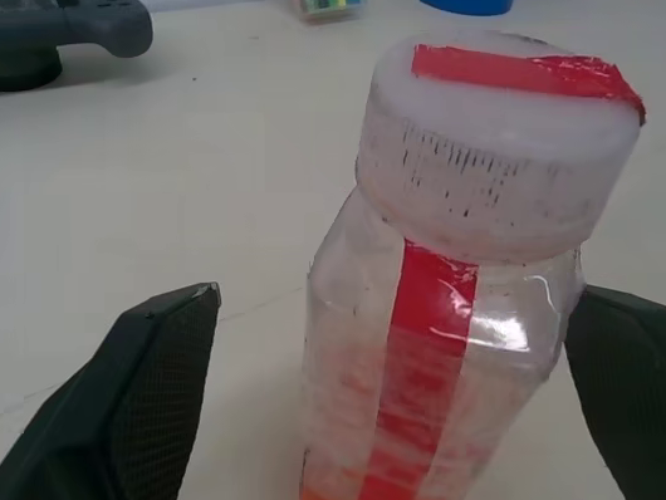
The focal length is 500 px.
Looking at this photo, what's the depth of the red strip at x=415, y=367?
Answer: 3.1 in
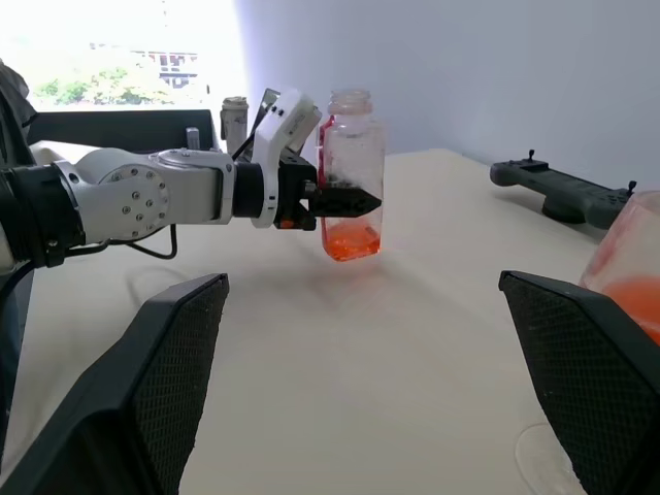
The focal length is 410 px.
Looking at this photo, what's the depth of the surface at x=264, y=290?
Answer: 15.6 in
